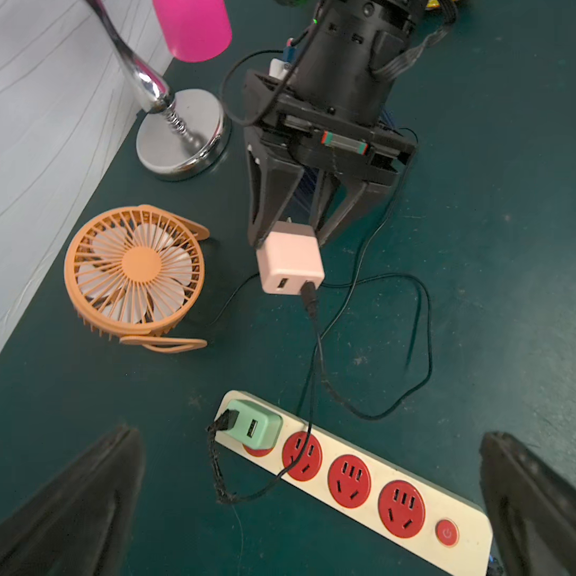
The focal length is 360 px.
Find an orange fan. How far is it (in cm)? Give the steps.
Pixel: (134, 259)
Edges: (134, 344), (137, 207)
Size in pixels = sqrt((137 - 134)**2 + (344 - 207)**2) = 137 px
Physical size ~ 13.5 cm
Distance = focal length * physical size / size in pixels = 360 * 13.5 / 137 = 35.5 cm
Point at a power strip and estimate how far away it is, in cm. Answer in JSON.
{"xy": [410, 511], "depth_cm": 28.2}
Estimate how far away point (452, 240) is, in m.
0.39
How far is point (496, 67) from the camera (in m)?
0.46
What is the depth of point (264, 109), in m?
0.19
